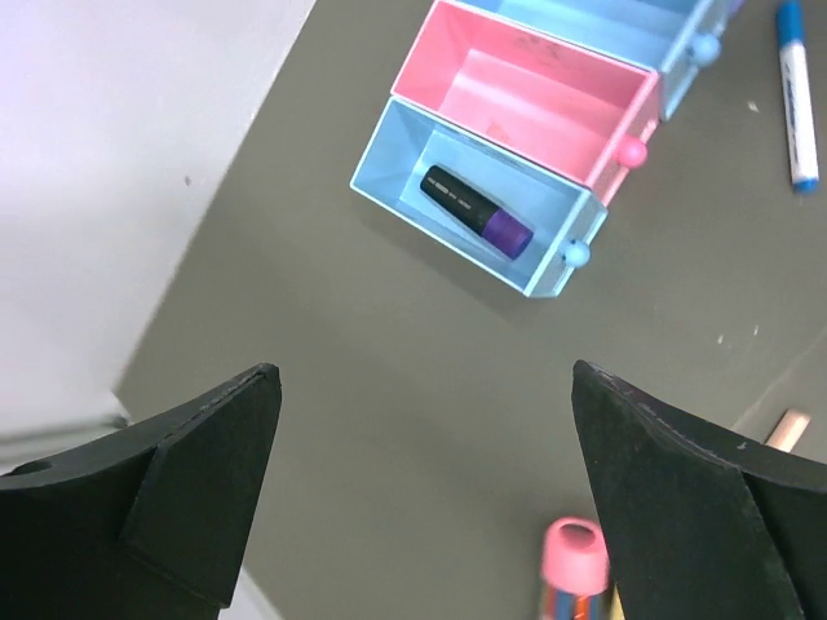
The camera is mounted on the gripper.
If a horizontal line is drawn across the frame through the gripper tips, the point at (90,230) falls above it.
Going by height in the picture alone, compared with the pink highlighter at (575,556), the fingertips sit higher.
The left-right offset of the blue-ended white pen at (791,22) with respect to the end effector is 9.1 in to the right.
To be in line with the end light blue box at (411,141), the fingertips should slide 0.4 in to the left.
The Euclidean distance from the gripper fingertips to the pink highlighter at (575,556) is 10.1 in.
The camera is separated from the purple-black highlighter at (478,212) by 15.5 in.
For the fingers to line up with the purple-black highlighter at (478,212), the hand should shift 1.7 in to the right.
